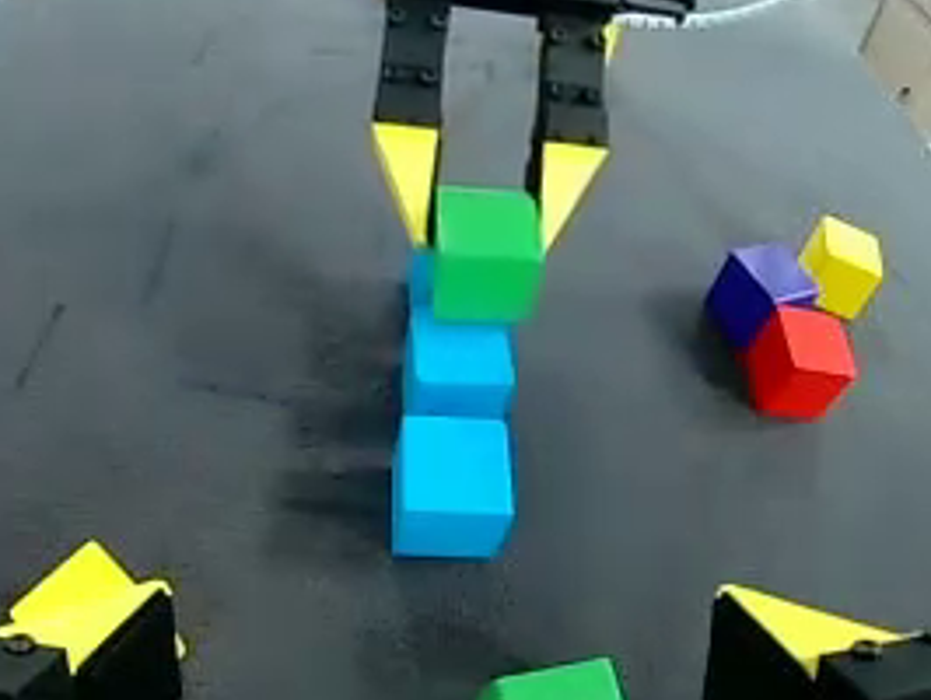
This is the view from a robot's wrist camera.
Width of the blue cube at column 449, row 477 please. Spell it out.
three centimetres
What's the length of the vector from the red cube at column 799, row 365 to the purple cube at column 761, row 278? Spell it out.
four centimetres
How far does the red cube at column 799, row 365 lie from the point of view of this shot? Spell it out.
twenty-four centimetres
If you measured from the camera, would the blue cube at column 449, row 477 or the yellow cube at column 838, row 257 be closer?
the blue cube
